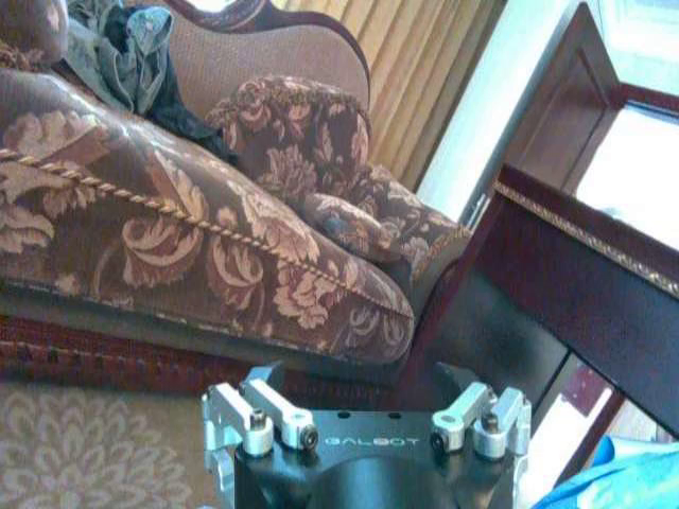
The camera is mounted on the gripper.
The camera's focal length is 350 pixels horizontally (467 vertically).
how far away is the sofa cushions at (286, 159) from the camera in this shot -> about 144 centimeters
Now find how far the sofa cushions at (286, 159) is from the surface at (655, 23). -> about 295 centimeters
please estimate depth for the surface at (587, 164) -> about 284 centimeters
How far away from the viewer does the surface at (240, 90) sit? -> about 133 centimeters
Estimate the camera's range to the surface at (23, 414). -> about 69 centimeters
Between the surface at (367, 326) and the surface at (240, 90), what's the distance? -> about 83 centimeters
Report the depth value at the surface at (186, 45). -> about 135 centimeters
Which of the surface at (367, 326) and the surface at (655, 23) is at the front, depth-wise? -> the surface at (367, 326)
